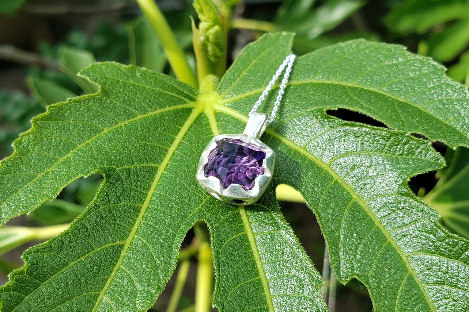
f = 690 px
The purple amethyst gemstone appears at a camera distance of 6 inches.
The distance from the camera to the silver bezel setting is 6 inches.
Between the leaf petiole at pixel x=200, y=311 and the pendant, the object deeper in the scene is the leaf petiole.
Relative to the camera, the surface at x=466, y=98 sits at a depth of 6 inches.
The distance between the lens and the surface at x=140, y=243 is 6 inches.
